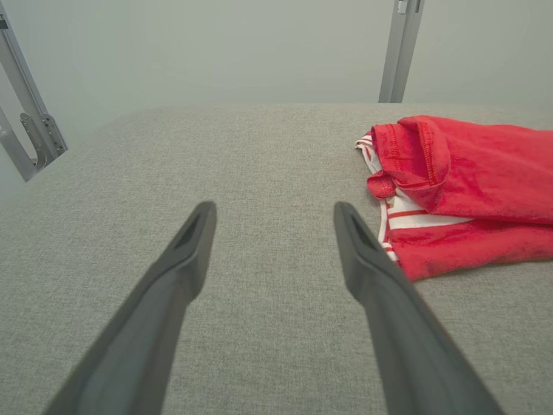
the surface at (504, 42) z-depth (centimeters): 70
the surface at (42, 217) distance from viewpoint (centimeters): 28
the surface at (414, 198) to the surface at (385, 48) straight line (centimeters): 64
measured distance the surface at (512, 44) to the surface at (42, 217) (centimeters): 100
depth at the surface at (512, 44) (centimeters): 70
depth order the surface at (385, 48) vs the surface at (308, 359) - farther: surface at (385, 48)
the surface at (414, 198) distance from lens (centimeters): 23
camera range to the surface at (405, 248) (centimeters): 22
